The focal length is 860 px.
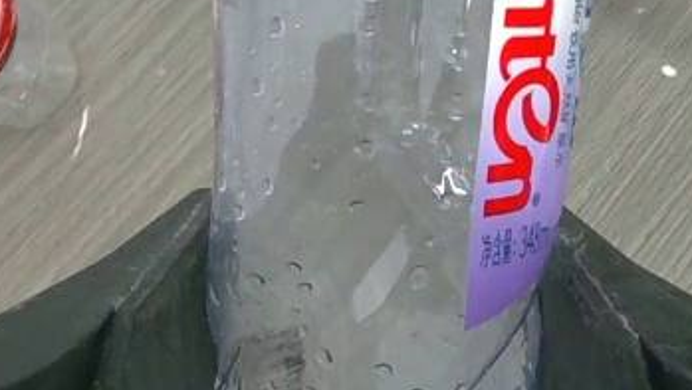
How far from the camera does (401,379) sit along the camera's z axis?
0.358 feet

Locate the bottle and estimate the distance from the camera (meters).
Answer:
(377, 129), 0.099 meters

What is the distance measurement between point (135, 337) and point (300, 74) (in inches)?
1.35

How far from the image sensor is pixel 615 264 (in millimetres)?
109

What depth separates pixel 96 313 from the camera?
9.3cm

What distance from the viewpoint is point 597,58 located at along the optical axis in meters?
0.31

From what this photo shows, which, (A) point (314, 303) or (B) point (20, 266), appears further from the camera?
(B) point (20, 266)

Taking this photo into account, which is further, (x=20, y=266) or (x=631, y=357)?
(x=20, y=266)

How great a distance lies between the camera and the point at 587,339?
0.324 feet

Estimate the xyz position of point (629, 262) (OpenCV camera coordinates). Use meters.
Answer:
(0.036, 0.008, 0.109)

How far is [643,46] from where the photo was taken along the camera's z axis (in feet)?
1.01

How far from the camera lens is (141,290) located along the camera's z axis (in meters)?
0.10

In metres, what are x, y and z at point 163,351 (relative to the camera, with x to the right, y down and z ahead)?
(-0.022, 0.019, 0.107)

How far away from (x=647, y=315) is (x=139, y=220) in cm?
27.4

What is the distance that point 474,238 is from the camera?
0.339 ft

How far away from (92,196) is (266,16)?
27.3cm

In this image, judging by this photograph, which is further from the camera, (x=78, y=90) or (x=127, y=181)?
(x=78, y=90)
